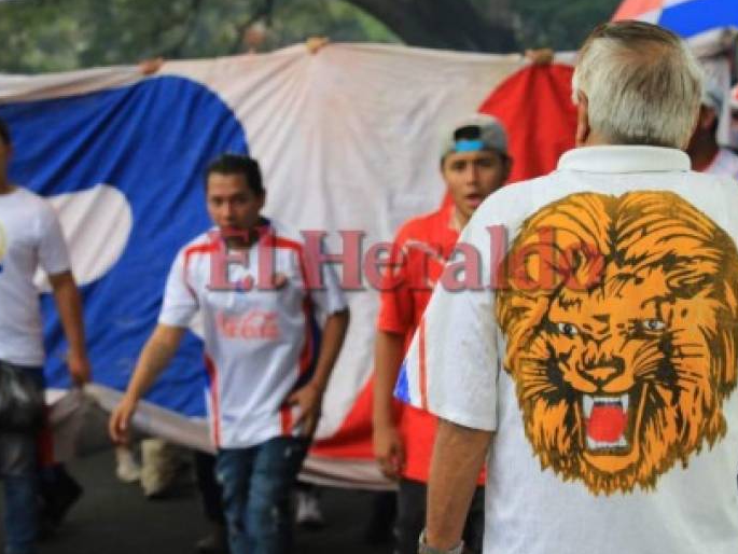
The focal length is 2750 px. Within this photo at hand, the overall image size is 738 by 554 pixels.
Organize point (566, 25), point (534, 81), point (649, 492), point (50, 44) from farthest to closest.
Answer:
point (50, 44) → point (566, 25) → point (534, 81) → point (649, 492)

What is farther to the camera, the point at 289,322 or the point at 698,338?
the point at 289,322

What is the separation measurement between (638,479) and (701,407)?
171 millimetres

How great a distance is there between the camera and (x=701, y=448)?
4.78 metres

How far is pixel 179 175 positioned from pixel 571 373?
7833 millimetres

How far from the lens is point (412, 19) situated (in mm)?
32229

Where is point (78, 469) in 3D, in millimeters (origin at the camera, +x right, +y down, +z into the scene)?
(-1668, 1103, 15814)

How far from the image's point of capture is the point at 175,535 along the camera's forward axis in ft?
42.7

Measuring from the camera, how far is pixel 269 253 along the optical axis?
398 inches

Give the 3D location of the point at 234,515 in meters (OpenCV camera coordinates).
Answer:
(-0.48, 0.86, 9.88)

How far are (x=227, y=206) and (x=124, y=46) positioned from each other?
1044 inches

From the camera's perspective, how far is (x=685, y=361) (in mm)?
4765

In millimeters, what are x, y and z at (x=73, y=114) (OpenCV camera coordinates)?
(-1341, -737, 12511)

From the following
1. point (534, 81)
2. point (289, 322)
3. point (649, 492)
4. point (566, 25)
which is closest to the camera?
point (649, 492)

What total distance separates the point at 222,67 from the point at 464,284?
765 centimetres

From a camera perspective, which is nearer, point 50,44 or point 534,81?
point 534,81

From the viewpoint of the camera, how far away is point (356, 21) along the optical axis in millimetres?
56712

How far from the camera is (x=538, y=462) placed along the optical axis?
15.7 feet

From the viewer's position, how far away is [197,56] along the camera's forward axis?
46.7 meters

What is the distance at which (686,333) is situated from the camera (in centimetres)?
476

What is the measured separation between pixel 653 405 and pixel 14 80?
803 cm

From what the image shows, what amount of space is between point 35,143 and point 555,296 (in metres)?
7.97

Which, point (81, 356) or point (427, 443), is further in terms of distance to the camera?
point (81, 356)
